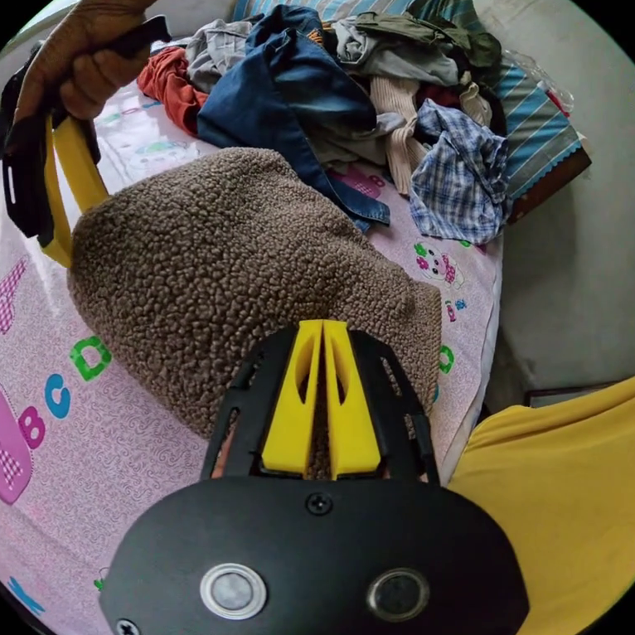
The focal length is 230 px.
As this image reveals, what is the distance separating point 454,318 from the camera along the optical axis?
15.75 inches

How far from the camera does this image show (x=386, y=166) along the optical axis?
0.529 metres

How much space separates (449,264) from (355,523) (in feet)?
1.795

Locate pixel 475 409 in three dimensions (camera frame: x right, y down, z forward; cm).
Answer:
(28.4, 16.0, 34.2)

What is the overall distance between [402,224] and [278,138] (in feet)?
0.968

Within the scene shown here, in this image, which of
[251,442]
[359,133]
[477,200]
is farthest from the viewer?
[477,200]

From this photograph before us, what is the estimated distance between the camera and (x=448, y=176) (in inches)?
20.28

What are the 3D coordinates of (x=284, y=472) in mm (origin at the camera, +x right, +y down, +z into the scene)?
(-10, 46, 59)

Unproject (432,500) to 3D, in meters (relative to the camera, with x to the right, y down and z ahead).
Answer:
(0.030, 0.046, 0.044)

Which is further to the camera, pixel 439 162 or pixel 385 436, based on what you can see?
pixel 439 162

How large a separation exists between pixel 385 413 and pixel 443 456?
1.026 feet

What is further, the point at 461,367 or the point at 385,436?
the point at 461,367

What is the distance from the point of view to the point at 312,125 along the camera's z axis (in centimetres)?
37.2

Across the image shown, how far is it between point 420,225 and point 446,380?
1.128ft

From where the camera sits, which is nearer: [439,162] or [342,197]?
[342,197]

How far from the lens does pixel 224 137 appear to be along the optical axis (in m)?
0.327

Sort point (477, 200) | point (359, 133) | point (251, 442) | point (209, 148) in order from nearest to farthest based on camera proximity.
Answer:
point (251, 442)
point (209, 148)
point (359, 133)
point (477, 200)

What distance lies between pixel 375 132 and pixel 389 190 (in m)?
0.149

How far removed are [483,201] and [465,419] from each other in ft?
2.074

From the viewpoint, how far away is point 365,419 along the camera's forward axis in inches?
2.90

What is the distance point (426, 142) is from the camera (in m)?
0.531

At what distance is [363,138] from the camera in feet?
1.459

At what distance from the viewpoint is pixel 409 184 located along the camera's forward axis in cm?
49.6
